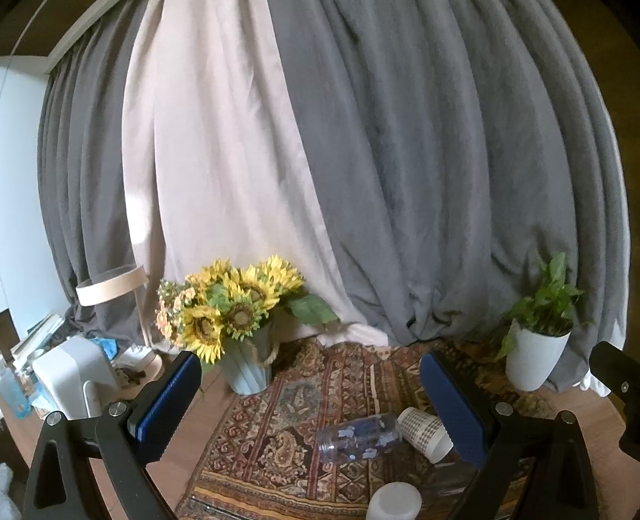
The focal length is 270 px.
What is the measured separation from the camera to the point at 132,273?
1.464ft

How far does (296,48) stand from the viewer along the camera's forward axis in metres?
0.441

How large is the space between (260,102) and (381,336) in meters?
0.585

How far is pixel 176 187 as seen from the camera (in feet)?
1.722

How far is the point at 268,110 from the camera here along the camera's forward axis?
48.1 centimetres

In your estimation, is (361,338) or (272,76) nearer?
(272,76)

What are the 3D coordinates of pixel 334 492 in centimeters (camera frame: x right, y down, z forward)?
(2.6, 33.2, 27.6)

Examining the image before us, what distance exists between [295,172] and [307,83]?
0.199 metres

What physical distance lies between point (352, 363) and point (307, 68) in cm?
66.0

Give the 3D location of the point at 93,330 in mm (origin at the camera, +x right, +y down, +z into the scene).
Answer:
(-852, 249, 704)

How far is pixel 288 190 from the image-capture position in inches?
20.37

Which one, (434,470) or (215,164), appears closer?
(434,470)

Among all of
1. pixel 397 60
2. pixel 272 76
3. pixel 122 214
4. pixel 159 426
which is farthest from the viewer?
pixel 122 214

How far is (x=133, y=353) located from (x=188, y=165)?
498mm

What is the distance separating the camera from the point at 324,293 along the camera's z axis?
56.8 centimetres

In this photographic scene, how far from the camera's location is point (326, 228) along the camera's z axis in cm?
59.7

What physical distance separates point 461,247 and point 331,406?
1.274 ft

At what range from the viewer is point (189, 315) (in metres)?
0.385

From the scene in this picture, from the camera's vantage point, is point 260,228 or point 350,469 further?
point 260,228

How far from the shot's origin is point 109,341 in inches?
26.23

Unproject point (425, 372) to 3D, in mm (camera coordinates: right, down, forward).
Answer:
(45, 47, 100)

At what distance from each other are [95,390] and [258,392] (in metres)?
0.346

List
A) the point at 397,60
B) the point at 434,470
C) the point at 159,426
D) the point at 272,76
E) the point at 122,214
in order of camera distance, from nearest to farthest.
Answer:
the point at 159,426, the point at 434,470, the point at 397,60, the point at 272,76, the point at 122,214
